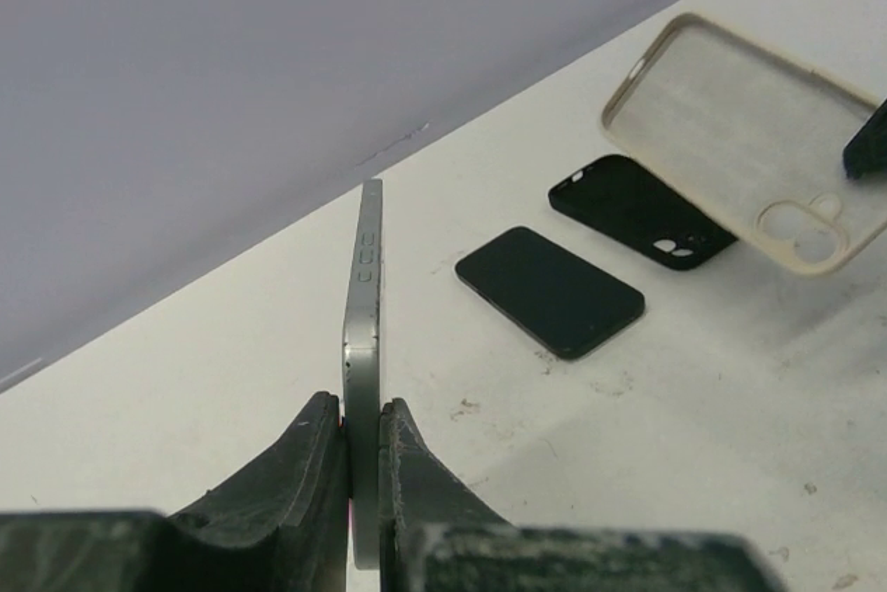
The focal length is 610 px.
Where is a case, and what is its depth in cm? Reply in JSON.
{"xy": [732, 119], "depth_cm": 31.2}
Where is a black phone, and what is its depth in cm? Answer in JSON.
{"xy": [551, 292], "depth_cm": 43.0}
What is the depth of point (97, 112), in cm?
56.4
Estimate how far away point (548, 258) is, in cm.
45.8
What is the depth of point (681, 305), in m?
0.389
